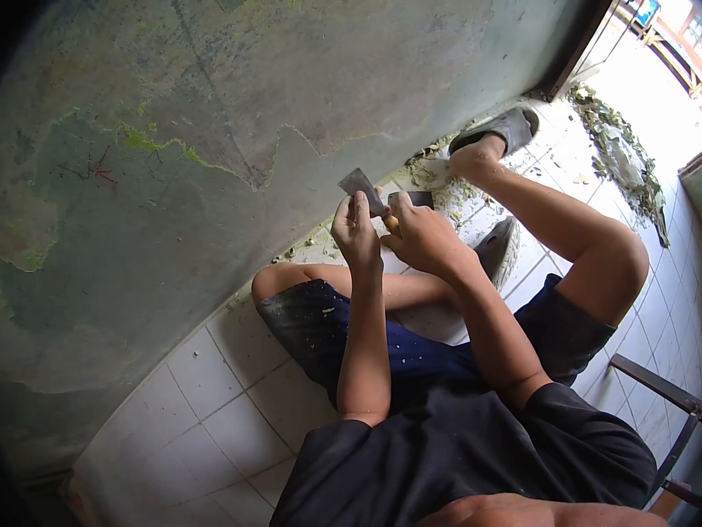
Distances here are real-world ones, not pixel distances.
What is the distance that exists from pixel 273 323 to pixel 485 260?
0.458 meters

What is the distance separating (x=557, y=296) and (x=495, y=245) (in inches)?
8.68

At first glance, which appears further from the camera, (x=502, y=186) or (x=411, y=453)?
(x=502, y=186)

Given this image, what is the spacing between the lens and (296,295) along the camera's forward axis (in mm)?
493

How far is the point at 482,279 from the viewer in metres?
0.305

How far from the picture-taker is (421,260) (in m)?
0.326

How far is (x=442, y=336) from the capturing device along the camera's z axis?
0.583m

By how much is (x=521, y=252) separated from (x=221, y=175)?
0.686 metres

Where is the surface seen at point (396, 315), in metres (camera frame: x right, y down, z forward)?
(0.104, 0.119, 0.613)

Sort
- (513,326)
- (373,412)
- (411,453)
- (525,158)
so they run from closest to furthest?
(411,453), (513,326), (373,412), (525,158)

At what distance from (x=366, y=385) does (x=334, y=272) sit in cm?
23.6

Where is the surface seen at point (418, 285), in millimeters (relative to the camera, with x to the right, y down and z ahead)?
(145, 48, 574)

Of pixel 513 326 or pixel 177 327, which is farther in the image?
pixel 177 327

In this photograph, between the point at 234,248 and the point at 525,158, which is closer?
the point at 234,248

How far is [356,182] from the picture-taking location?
425 mm

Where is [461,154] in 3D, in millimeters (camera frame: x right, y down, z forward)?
(265, -268, 583)

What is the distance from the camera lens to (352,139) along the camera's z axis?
0.454 m

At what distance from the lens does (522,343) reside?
0.310m

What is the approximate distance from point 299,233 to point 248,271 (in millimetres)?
156

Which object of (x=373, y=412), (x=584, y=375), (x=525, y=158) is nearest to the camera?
(x=373, y=412)

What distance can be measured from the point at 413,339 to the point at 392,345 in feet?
0.160

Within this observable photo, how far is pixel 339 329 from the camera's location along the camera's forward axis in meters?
0.487

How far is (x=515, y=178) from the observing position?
0.459 meters
